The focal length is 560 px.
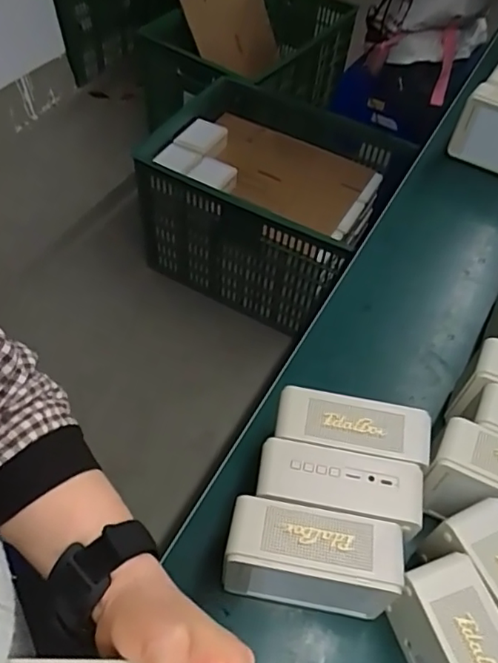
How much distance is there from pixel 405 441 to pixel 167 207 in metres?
1.190

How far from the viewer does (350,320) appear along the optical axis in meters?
0.727

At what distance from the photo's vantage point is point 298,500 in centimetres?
45.7

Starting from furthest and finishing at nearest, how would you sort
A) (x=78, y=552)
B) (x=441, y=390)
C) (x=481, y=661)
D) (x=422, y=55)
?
(x=422, y=55)
(x=441, y=390)
(x=481, y=661)
(x=78, y=552)

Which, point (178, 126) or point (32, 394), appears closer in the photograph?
point (32, 394)

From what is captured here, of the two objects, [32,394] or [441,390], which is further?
[441,390]

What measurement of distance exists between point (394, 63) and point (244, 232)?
2.099 feet

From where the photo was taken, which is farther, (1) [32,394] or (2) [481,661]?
(2) [481,661]

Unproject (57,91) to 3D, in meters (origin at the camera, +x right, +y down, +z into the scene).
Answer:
(-0.784, -0.983, 2.271)

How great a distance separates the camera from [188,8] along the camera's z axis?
193.8 centimetres

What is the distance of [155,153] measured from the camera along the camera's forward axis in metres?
1.529

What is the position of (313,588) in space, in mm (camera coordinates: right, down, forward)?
(57, 227, 491)

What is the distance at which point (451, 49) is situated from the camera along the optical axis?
4.814ft

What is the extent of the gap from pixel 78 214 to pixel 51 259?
188 mm

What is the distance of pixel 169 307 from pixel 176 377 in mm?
239

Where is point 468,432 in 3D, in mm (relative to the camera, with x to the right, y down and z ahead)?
(197, 91, 504)

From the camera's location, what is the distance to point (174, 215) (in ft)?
5.065

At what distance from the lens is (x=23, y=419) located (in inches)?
13.35

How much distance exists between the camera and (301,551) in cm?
43.2

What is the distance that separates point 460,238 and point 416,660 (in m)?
0.568

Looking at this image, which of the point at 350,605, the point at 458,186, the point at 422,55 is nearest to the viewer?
the point at 350,605

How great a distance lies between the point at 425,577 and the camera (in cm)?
43.0

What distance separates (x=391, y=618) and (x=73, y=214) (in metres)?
1.825
